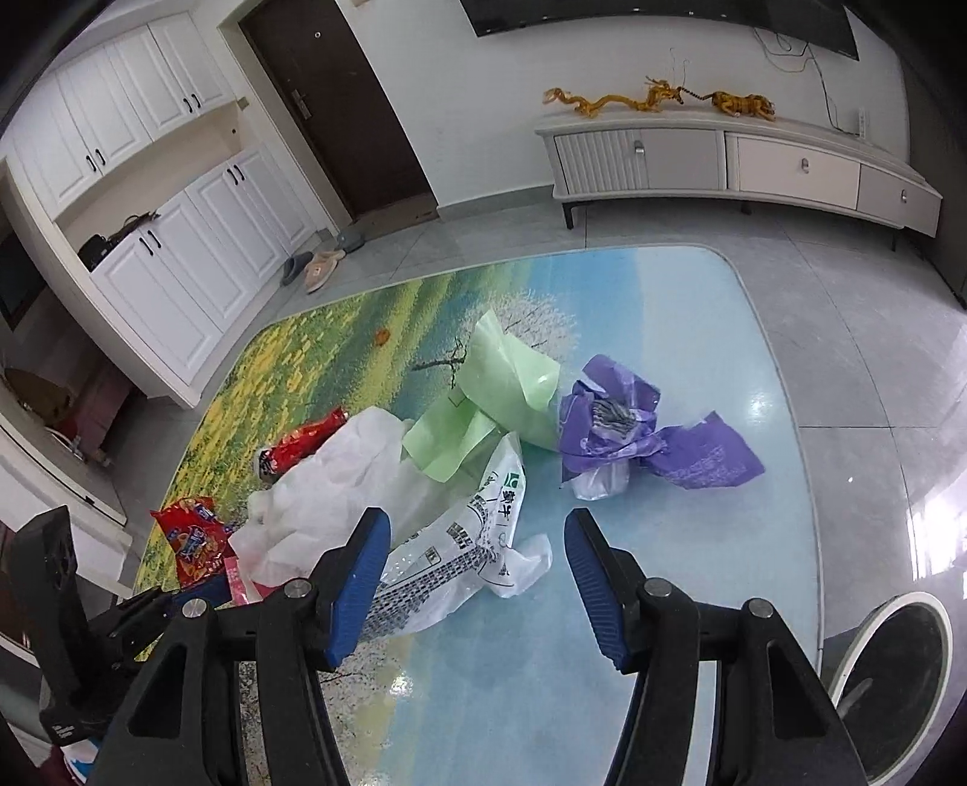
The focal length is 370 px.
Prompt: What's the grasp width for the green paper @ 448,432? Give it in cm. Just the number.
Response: 5

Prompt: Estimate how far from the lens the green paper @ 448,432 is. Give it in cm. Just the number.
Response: 20

